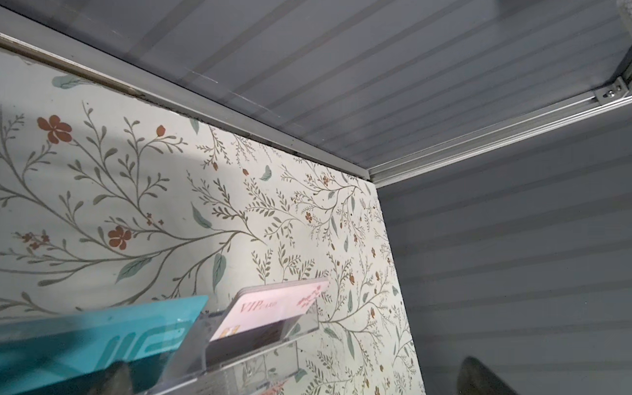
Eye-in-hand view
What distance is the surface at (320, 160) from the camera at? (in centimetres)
54.9 centimetres

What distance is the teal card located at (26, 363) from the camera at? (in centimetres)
8.3 centimetres

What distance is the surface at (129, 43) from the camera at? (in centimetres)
26.6 centimetres

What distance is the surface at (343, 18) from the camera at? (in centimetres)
29.7 centimetres

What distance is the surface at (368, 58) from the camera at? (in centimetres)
36.4 centimetres

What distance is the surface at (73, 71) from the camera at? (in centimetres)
22.5 centimetres

